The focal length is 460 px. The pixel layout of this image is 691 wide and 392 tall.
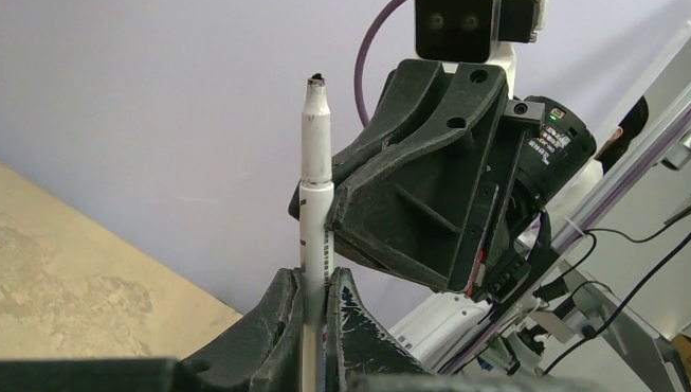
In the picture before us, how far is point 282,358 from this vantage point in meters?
0.08

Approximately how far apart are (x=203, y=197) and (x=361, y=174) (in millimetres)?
600

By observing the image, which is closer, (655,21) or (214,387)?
(214,387)

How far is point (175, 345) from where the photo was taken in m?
0.56

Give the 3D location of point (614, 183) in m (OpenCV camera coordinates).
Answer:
(0.406, -0.018, 0.687)

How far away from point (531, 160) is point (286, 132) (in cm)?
46.7

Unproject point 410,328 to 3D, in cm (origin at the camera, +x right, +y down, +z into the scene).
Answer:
(6.9, 14.2, 48.7)

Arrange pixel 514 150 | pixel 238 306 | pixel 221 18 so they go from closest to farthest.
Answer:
pixel 514 150
pixel 221 18
pixel 238 306

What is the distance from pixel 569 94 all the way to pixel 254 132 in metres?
0.52

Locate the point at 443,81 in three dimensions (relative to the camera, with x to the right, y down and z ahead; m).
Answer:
(0.046, -0.054, 0.215)

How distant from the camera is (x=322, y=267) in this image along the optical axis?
128 millimetres

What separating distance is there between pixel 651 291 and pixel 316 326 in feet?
10.00

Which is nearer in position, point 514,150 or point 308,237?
point 308,237

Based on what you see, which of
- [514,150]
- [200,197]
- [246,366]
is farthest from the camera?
[200,197]

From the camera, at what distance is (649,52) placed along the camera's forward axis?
0.74 metres

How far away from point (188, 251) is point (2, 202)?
0.25 meters

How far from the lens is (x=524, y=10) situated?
0.730 feet

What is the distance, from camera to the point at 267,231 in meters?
0.73

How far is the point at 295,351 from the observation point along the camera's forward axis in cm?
9.0

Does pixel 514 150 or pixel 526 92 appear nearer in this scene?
pixel 514 150

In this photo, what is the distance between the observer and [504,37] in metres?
0.23

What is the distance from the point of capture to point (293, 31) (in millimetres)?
647

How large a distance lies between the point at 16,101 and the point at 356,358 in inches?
29.45
